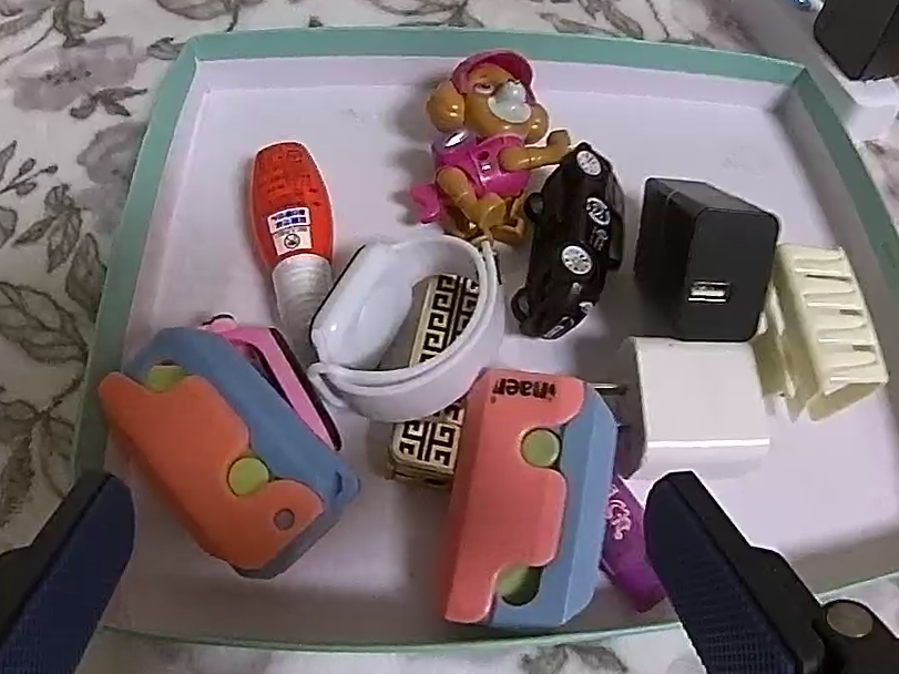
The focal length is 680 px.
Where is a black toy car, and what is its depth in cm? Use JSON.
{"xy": [573, 241], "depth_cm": 20.7}
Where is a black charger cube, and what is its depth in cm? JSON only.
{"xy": [704, 257], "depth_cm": 18.3}
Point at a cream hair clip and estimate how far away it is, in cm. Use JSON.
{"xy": [826, 346], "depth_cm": 17.0}
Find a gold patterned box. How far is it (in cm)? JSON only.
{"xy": [438, 407], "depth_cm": 18.7}
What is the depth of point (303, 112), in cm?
28.1
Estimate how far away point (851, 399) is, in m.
0.174
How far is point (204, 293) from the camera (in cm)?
23.3
